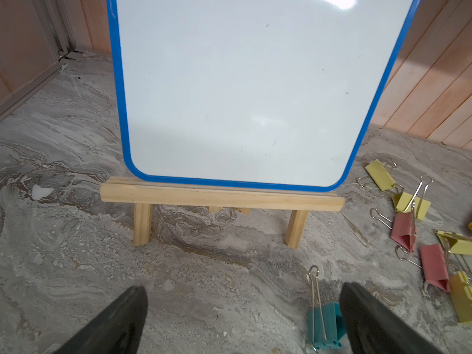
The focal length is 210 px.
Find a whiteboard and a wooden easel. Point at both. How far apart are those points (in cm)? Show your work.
Whiteboard: pixel (252, 72), depth ≈ 15.1 cm
Wooden easel: pixel (139, 192), depth ≈ 17.0 cm
Difference across the image ≈ 12.4 cm
Depth difference = 17.0 − 15.1 = 1.9 cm
Straight-line distance = √(difference across the image² + depth difference²) = √(12.4² + 1.9²) = 12.5 cm
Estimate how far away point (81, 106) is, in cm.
31.8
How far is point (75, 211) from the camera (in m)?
0.226
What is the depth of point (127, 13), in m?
0.128
